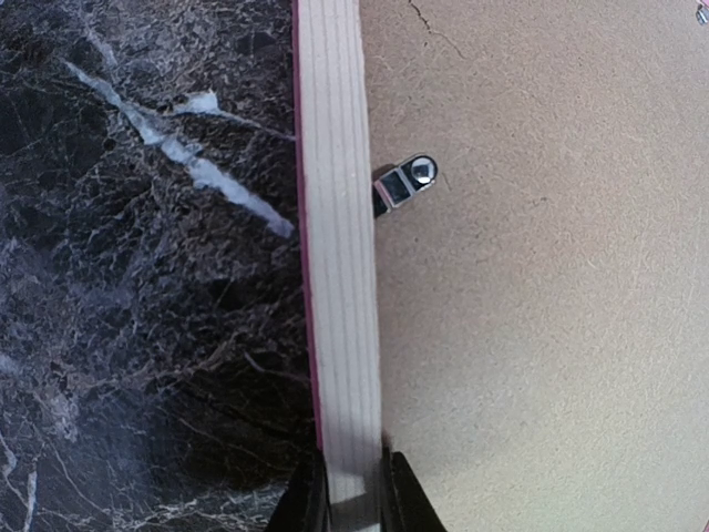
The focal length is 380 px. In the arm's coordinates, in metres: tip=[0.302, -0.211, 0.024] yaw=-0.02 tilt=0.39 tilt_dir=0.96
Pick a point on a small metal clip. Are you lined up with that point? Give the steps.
Small metal clip: pixel (414, 174)
Where the gripper would land: (344, 446)
Error right in the picture ≈ 0.016 m
Error up in the picture ≈ 0.076 m
Picture right, in the arm's axes = (cos(yaw), sin(yaw)) = (cos(-0.02), sin(-0.02)) = (1.000, -0.020)
Picture up, in the arm's axes = (-sin(yaw), cos(yaw)) = (0.020, 1.000)
Move = error right × picture right + error up × picture up = 0.016 × (1.000, -0.020) + 0.076 × (0.020, 1.000) = (0.018, 0.076) m
Goal = tip + move = (0.302, -0.211) + (0.018, 0.076) = (0.320, -0.135) m
Distance to move = √(0.018² + 0.076²) = 0.078 m
Lined up (within 0.02 m)? 0.078 ≥ 0.02, so no
